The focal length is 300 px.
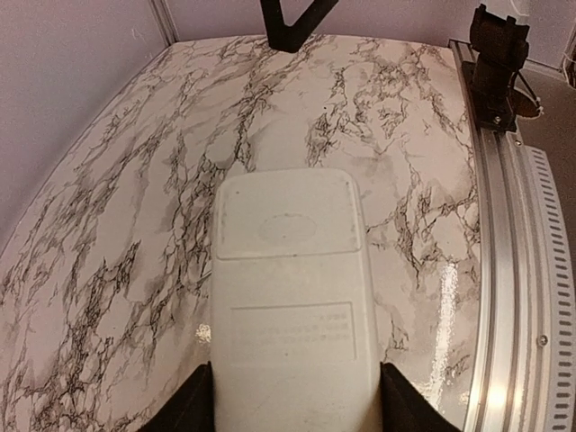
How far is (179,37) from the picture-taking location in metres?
0.707

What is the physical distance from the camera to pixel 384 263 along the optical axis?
0.287 meters

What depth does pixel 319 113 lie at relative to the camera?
42.2cm

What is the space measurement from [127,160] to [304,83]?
317 mm

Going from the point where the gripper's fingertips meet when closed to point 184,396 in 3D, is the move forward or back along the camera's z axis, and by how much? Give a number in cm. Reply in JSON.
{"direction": "back", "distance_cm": 2.2}

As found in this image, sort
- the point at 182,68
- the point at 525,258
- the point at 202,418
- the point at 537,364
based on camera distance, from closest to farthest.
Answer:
the point at 202,418 < the point at 537,364 < the point at 525,258 < the point at 182,68

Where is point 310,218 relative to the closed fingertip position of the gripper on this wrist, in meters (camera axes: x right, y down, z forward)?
(0.005, -0.055, 0.011)

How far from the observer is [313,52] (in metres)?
0.536

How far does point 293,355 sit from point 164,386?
0.768ft

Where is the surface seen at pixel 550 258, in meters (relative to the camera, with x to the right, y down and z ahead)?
(0.286, 0.040, 0.255)

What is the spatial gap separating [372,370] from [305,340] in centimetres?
2.3

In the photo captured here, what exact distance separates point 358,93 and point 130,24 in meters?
0.603

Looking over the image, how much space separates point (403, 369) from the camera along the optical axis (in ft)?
0.756

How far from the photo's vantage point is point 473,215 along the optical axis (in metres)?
0.301

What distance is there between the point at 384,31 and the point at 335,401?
2.306ft

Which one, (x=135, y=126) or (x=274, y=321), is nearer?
(x=274, y=321)

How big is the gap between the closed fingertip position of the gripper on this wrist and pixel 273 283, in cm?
3.5

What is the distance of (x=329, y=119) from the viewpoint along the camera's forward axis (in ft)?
1.356

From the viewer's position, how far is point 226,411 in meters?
0.078

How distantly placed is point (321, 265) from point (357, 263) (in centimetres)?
1.2

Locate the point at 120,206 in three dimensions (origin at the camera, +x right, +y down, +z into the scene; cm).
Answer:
(-24.2, -2.2, 37.8)

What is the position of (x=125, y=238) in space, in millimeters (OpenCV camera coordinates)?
(-213, 21, 346)

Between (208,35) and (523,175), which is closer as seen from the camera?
(523,175)

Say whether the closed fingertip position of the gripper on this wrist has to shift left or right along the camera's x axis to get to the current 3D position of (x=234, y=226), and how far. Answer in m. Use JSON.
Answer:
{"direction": "left", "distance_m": 0.022}

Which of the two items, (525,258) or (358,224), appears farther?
(525,258)

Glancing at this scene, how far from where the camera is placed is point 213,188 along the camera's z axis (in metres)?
0.369

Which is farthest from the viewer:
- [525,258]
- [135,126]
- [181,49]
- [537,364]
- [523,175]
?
[181,49]
